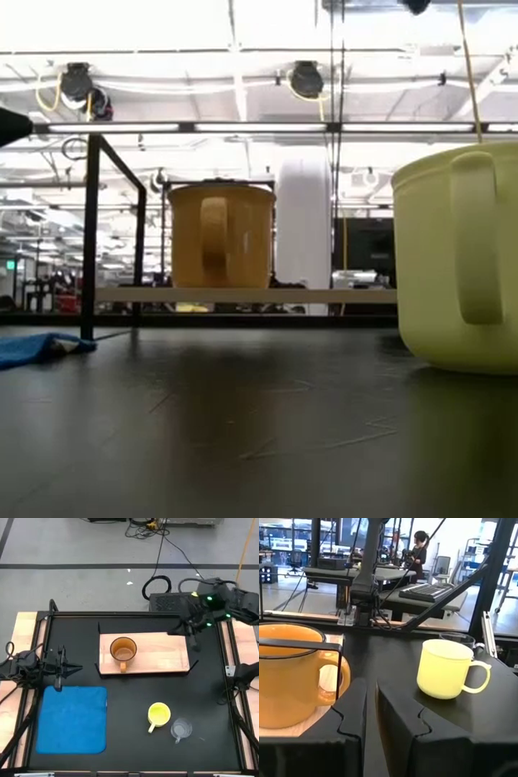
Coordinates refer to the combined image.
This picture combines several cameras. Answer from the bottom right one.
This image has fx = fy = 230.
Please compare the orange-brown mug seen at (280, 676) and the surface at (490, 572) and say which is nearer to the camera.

orange-brown mug seen at (280, 676)

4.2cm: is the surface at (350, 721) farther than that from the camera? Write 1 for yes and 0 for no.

1

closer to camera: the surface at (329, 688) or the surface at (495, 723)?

surface at (329, 688)

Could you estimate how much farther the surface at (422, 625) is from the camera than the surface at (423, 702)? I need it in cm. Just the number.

41.9

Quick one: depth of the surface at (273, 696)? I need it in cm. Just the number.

23.4

